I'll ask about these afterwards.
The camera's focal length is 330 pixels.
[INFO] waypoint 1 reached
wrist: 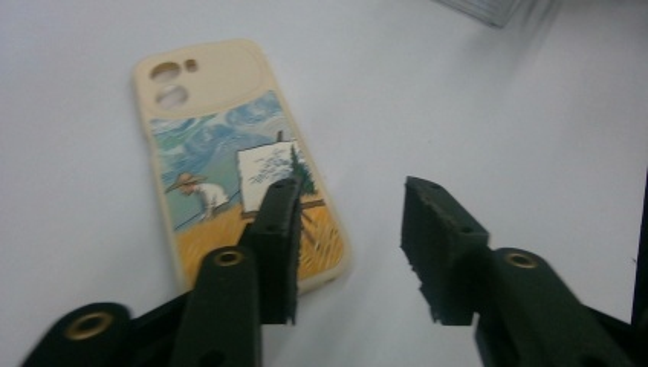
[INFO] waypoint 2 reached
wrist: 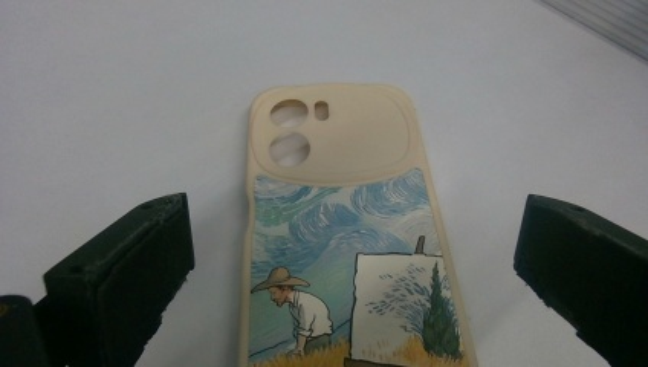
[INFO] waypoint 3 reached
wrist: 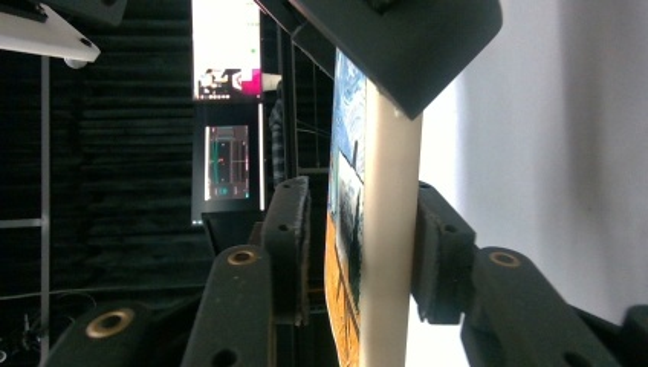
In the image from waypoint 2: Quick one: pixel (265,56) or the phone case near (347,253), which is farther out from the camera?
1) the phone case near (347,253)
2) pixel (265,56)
2)
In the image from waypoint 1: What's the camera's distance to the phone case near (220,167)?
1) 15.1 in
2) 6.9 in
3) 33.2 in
2)
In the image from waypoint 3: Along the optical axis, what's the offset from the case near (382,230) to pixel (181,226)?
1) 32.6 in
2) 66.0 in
2)
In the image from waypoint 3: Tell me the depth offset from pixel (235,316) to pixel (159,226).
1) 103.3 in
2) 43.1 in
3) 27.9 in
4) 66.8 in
4)
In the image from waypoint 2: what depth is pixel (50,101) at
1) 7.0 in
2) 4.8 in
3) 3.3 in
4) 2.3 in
1)
